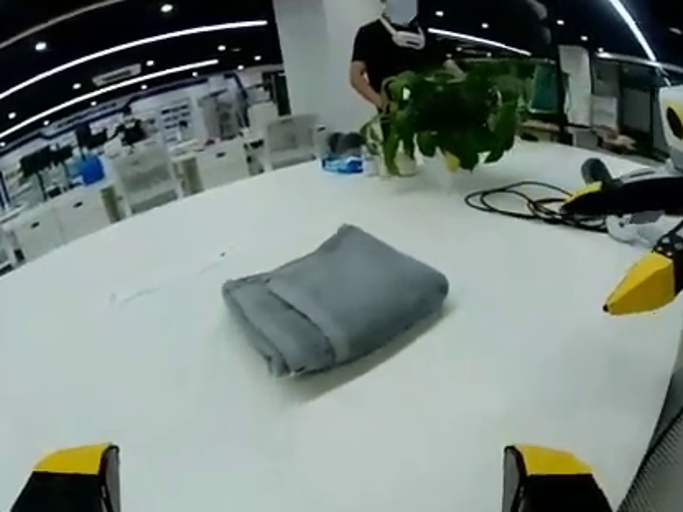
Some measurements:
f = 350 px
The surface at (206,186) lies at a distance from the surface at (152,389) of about 255.9 centimeters.
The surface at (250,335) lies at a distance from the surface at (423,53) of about 168.4 centimeters.
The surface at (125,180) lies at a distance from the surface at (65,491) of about 283.2 centimeters.
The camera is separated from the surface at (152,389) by 28.4 centimeters.
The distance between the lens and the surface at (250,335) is 32.2 centimeters.
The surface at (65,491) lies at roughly 5.3 centimeters from the camera.
